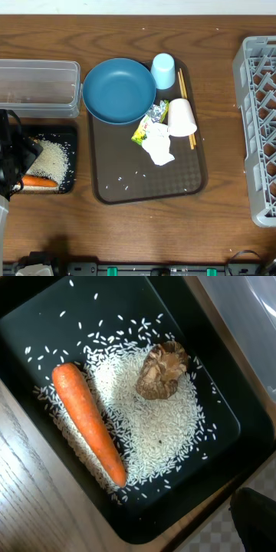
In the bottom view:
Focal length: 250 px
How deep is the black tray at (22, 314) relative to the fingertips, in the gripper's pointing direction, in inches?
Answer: 7.6 inches
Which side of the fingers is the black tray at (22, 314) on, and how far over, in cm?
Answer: Left by 9.2 centimetres
